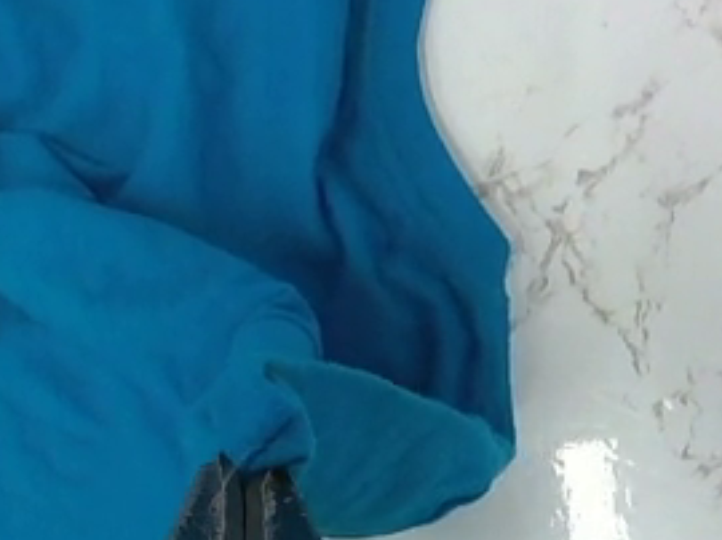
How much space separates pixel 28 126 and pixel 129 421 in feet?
0.369

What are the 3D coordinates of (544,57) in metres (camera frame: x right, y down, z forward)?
(0.060, -0.070, 0.359)

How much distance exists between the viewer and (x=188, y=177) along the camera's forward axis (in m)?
0.356

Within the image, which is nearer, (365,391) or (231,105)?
(365,391)

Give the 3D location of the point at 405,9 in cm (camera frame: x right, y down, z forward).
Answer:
(1.4, -8.7, 36.1)

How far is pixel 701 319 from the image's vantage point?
13.47 inches

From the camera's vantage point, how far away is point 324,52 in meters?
0.358

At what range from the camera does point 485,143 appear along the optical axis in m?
0.358

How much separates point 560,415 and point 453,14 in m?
0.139

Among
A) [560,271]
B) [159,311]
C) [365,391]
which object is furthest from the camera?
[560,271]

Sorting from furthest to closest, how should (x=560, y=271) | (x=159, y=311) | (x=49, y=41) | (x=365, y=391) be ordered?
(x=49, y=41) → (x=560, y=271) → (x=159, y=311) → (x=365, y=391)

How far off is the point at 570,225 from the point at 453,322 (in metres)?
0.051

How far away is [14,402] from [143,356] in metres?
0.059

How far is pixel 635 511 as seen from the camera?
336 mm

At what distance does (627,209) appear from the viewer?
0.350m

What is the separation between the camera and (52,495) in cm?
35.2

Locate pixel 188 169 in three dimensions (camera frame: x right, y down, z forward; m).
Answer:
(-0.059, -0.034, 0.357)

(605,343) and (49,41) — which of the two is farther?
(49,41)

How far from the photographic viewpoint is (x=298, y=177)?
0.351 m

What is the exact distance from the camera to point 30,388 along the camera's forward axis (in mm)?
355

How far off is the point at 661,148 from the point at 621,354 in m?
0.068

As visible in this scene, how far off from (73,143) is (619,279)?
192mm
